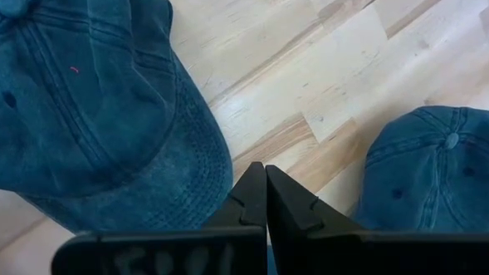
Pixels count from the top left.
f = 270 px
Query: Which side of the image would the top button at (x=11, y=2) move toward on its way to the blue cap at (x=100, y=139), the left or the right?
1. left
2. right
Result: 2.
Query: Which vertical direction in the frame gets the top button at (x=11, y=2) over to the blue cap at (x=100, y=139)?
1. up
2. down
Result: 2.
